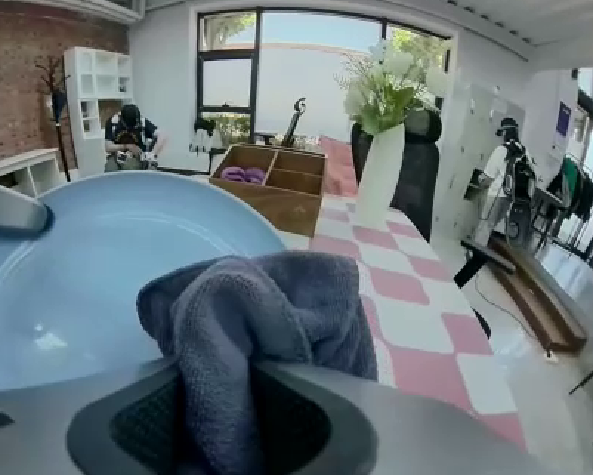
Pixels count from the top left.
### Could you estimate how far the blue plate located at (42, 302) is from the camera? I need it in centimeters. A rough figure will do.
9 cm

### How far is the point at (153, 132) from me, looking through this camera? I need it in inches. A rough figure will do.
68 in

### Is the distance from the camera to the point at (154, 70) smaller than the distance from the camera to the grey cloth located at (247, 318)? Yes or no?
no

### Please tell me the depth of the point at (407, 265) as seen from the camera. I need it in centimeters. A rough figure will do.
37 cm

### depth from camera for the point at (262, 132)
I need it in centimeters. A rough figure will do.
310 cm

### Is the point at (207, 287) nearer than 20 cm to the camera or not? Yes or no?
yes

